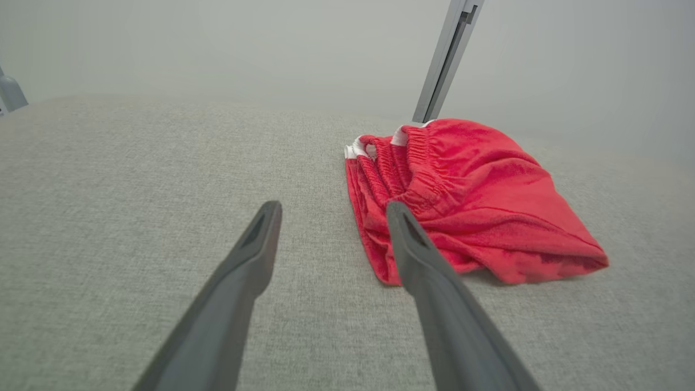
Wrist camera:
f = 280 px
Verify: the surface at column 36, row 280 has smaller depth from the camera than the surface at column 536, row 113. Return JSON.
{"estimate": true}
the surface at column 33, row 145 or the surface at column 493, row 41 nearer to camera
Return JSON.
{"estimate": "surface at column 33, row 145"}
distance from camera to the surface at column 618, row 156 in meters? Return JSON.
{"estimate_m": 0.40}
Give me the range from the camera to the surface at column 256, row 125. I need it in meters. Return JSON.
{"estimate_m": 0.31}
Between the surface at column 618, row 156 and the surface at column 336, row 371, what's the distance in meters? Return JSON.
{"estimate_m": 0.51}
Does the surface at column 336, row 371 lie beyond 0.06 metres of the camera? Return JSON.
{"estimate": true}
